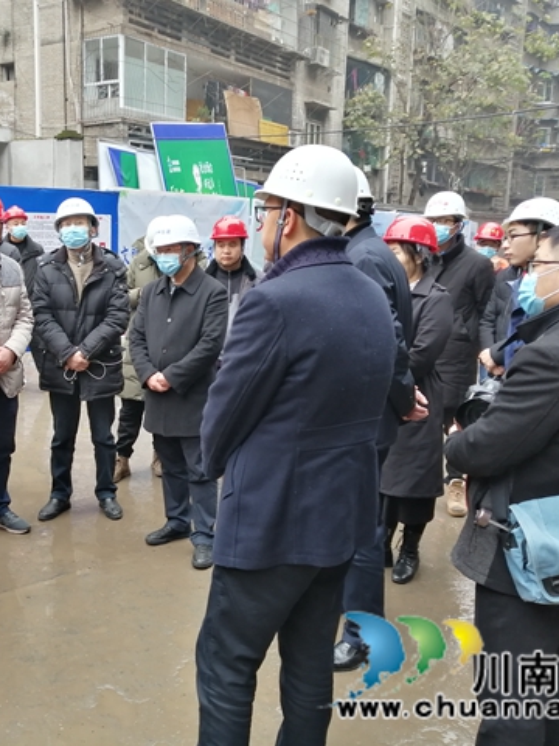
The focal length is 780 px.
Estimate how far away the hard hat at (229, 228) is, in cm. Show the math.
Opposite edges: (210, 235), (247, 233)
Real span: about 20.6 cm
Apparent span = sqrt((247 - 210)^2 + (235 - 233)^2) = 37 px
Depth = focal length * real span / apparent span = 780 * 20.6 / 37 = 434.3 cm
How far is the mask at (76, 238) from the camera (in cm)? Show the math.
Opposite edges: (59, 237), (89, 237)
Real span: about 15.9 cm
Apparent span = 89 - 59 = 30 px
Depth = focal length * real span / apparent span = 780 * 15.9 / 30 = 413.4 cm
